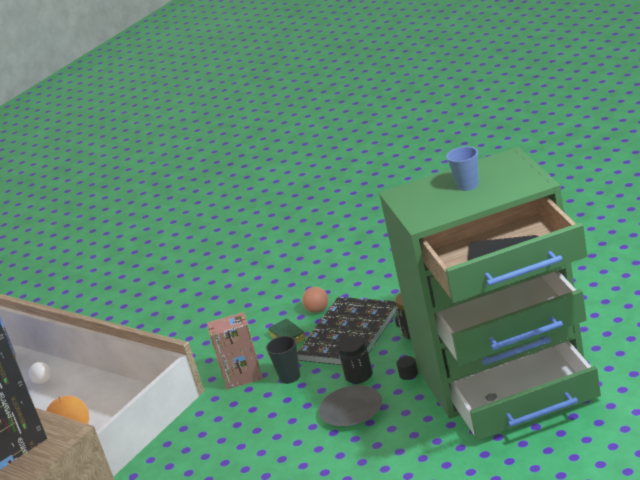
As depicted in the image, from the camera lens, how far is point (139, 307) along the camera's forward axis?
140.29 inches

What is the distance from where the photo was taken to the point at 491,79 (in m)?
4.349

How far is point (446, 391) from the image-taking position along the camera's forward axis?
2.832 metres

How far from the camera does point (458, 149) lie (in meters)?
2.753

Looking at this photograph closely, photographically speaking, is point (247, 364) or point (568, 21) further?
point (568, 21)

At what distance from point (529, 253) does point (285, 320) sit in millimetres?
916

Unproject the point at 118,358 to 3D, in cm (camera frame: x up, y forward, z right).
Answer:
(-21.2, 233.3, -36.0)

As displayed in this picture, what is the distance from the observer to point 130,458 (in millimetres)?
2142

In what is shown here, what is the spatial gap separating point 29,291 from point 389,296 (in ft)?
3.627

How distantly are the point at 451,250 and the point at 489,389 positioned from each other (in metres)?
0.370

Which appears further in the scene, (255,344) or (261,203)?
(261,203)

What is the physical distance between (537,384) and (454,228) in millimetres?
419

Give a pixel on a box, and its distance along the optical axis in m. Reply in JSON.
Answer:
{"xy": [235, 350], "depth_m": 3.096}

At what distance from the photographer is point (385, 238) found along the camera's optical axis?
11.808 ft

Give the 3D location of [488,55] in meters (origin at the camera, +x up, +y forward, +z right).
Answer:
(0.639, 4.525, 0.584)

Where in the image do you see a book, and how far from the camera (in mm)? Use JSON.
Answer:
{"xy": [345, 325], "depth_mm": 3236}

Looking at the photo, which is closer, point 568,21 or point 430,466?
point 430,466

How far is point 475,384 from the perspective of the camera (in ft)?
9.597

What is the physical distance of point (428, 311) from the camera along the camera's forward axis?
8.947 ft
